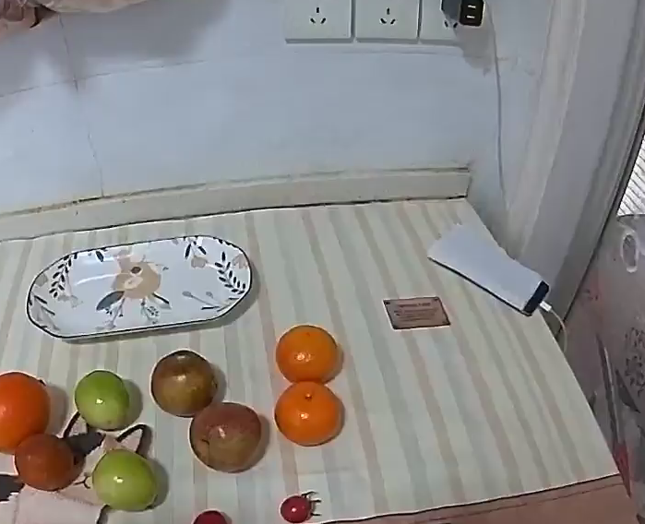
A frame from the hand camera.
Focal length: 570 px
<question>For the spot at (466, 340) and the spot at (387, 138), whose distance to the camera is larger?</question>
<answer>The spot at (387, 138).</answer>
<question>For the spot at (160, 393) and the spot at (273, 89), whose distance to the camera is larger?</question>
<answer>The spot at (273, 89).</answer>
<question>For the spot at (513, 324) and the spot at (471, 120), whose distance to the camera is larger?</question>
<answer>The spot at (471, 120).</answer>
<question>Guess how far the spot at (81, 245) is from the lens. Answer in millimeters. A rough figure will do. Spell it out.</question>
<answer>Seven hundred fifty-seven millimetres.</answer>
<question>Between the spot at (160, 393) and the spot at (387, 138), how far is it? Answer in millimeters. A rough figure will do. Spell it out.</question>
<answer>Four hundred ninety-six millimetres.</answer>
